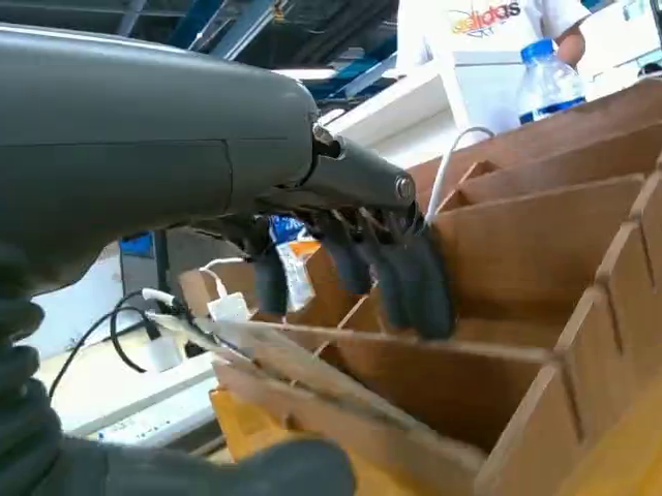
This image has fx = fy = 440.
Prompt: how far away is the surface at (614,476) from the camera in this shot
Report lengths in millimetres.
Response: Around 98 mm.

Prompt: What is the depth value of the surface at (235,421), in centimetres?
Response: Around 23.5 cm.

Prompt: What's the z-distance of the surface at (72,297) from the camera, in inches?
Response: Around 55.6 in.

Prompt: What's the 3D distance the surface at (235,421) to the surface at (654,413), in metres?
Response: Around 0.190 m.

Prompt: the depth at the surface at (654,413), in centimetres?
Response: Around 11.1 cm.

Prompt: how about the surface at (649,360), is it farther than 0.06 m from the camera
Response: Yes.

